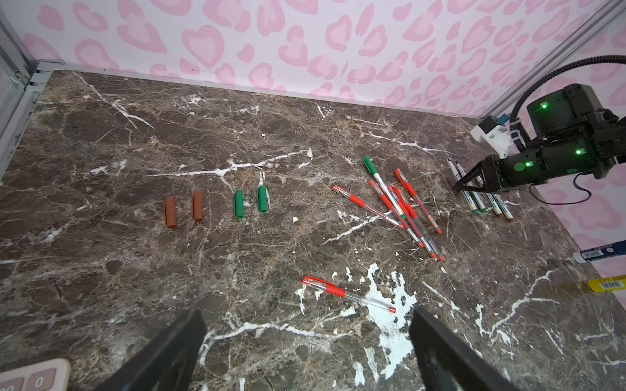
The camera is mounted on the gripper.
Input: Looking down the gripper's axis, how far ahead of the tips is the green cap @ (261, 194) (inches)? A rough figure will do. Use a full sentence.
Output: The fingertips would draw level with the green cap @ (261, 194) after a forward move of 10 inches.
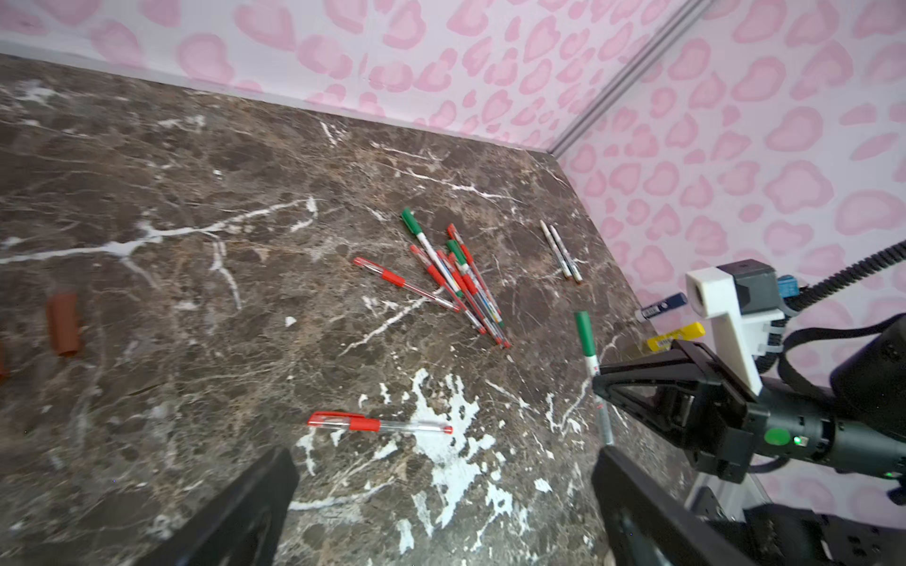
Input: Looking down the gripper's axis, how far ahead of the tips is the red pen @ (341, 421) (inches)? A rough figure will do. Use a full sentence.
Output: The fingertips would draw level with the red pen @ (341, 421) after a forward move of 6 inches.
